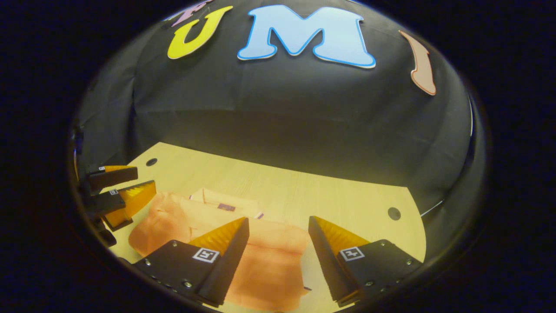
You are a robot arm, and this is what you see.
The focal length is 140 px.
<question>Depth of the spot at pixel (x=164, y=188) minus depth of the spot at pixel (x=221, y=216)?</question>
<answer>It's 3.7 cm deeper.</answer>
<question>Depth of the spot at pixel (x=266, y=181) minus depth of the spot at pixel (x=254, y=224)?</question>
<answer>It's 12.0 cm deeper.</answer>
<question>whats closer to the camera the spot at pixel (x=250, y=130) or the spot at pixel (x=260, y=211)</question>
<answer>The spot at pixel (x=260, y=211), by the look of it.</answer>
